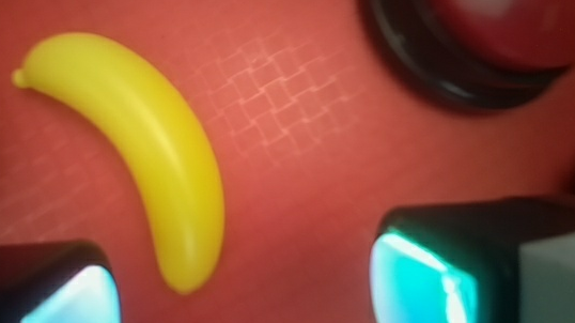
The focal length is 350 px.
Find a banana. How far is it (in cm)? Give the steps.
Pixel: (84, 71)
Endpoints: (56, 35), (220, 250)
Size in the image = √((220 - 56)² + (250 - 35)²) = 270 px
Real size ≈ 8.1 cm
Distance from the camera = focal length · real size / size in the image = 350 · 8.1 / 270 = 10.5 cm
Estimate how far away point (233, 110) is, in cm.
12.1
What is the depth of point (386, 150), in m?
0.12
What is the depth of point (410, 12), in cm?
11.1
